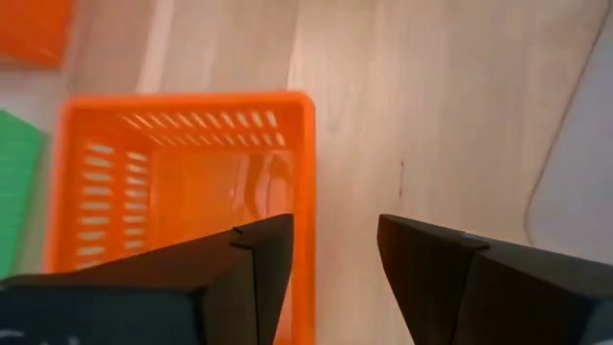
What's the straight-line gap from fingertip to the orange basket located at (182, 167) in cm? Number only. 11.7
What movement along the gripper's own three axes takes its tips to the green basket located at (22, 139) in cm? left by 16.8, up by 1.6 and forward by 6.8
